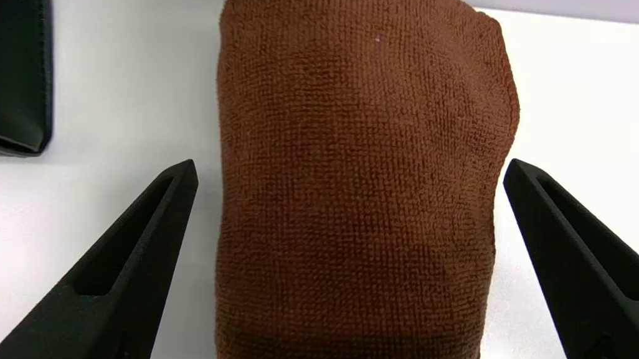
Compute the depth of the towel roll at 362,200 in camera coordinates. Tell me briefly. If it isn't there, say skip. Approximately 8.5 cm.
How much is the distance from the spot at pixel 377,50 to the spot at pixel 340,160? Answer in a sentence. They're about 2.7 cm apart.
Please identify which of the spot at pixel 205,86 and the spot at pixel 6,148 is nearest the camera. Answer in a sentence. The spot at pixel 6,148 is closer to the camera.
